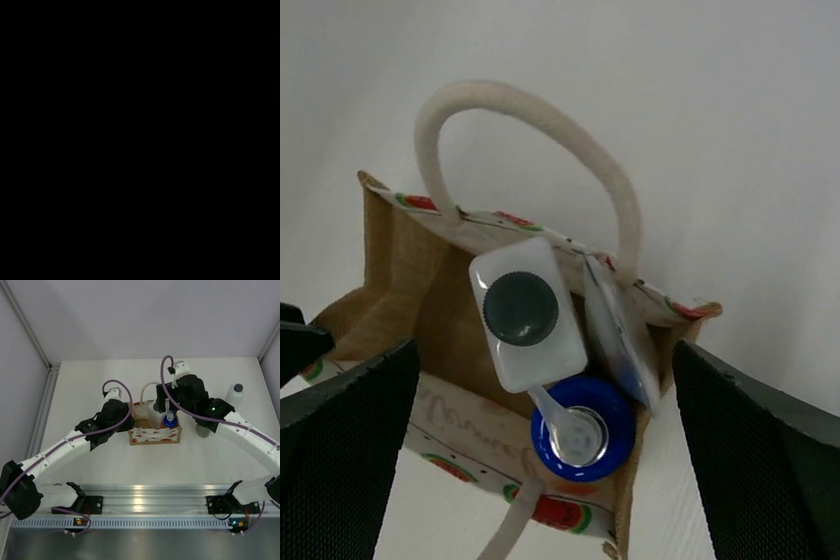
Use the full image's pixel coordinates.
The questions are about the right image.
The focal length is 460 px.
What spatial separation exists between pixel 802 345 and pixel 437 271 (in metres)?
0.316

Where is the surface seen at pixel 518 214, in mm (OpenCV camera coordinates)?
(-38, -60, 417)

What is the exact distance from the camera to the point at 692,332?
234mm

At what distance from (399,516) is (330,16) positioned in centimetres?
50.2

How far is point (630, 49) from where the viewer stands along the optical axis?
17.38 inches

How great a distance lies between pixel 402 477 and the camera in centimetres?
37.9

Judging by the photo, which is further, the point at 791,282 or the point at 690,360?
the point at 791,282

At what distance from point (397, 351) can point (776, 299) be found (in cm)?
34.0

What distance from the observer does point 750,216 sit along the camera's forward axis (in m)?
0.398

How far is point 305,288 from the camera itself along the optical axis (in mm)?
421

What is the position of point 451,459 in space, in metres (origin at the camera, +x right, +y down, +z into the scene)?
(-0.060, 0.100, 0.252)

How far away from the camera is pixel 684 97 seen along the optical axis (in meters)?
0.426

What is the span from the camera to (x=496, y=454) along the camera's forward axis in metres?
0.283

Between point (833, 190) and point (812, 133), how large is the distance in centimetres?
5.6

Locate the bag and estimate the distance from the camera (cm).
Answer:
[393,274], 33.4 cm

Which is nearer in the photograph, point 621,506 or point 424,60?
point 621,506

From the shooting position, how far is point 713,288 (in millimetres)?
388

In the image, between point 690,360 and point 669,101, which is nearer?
point 690,360
